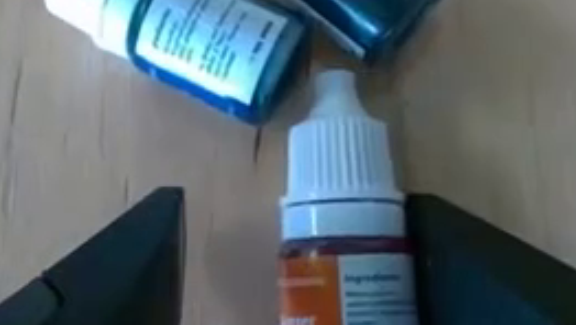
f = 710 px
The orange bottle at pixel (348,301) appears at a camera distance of 9.3 cm.
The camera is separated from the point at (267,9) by 10.0 cm.
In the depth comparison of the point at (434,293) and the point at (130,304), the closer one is the point at (130,304).
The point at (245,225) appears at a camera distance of 11.3 cm.
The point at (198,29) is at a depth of 10.0 cm.
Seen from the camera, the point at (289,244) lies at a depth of 9.7 cm.
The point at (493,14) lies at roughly 11.7 cm from the camera.
